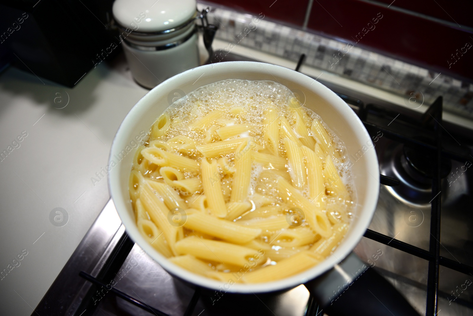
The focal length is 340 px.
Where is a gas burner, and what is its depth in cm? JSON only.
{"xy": [411, 172], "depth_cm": 31.9}
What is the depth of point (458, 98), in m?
0.374
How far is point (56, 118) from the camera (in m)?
0.368
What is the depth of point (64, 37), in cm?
34.6
